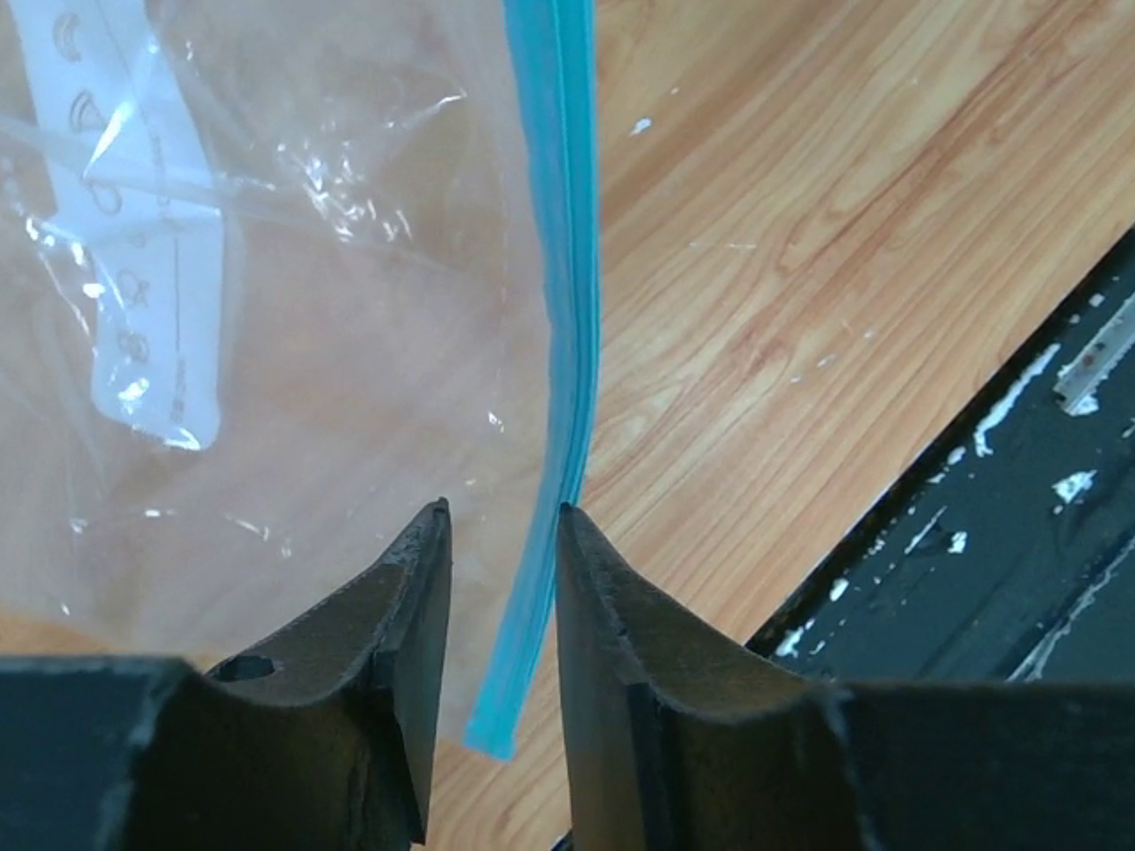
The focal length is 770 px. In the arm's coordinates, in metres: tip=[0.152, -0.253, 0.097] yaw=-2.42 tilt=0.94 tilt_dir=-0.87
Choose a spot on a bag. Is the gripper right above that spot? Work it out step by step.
Bag: pixel (174, 318)
Where the gripper would land: (491, 503)
Error right in the image ≈ -0.096 m
Error up in the image ≈ 0.054 m
Image right, in the arm's axes = (cos(yaw), sin(yaw)) = (cos(-2.42), sin(-2.42)) = (-0.751, -0.661)
Image up, in the arm's axes = (-sin(yaw), cos(yaw)) = (0.661, -0.751)
Move = error right × image right + error up × image up = -0.096 × (-0.751, -0.661) + 0.054 × (0.661, -0.751) = (0.108, 0.023) m
Target = tip + move = (0.152, -0.253) + (0.108, 0.023) = (0.260, -0.230) m
Distance to move = √(0.108² + 0.023²) = 0.110 m
Lined up (within 0.02 m)? 0.110 ≥ 0.02, so no
